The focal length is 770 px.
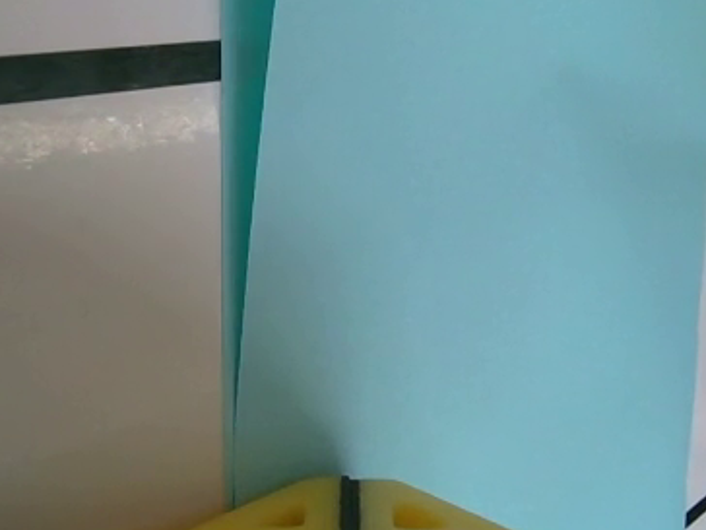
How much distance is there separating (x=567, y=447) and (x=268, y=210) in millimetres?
72

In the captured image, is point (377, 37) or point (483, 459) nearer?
point (377, 37)

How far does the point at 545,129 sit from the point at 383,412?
0.047m

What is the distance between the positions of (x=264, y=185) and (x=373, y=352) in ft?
0.088

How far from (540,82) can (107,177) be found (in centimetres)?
6.5

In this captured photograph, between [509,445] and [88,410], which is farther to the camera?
[509,445]

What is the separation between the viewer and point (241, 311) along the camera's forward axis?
0.084m

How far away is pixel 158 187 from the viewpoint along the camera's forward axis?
7.5 centimetres

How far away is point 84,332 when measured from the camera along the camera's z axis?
7.3 centimetres

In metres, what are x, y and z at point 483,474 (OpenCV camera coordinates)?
(0.019, 0.031, 0.114)

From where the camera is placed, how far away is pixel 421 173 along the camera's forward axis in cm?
9.7

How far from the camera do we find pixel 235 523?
3.12 inches

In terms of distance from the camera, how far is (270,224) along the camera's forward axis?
84 mm

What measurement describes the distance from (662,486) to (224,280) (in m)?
0.109

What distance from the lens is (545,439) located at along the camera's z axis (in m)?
0.123

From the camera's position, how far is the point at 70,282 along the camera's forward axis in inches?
2.80

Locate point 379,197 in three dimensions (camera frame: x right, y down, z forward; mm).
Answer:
(3, -8, 93)

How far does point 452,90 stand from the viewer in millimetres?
98

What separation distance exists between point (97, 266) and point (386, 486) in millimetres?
41

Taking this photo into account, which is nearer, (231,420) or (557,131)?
(231,420)

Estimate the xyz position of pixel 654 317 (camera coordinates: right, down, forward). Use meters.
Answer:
(0.054, 0.009, 0.139)
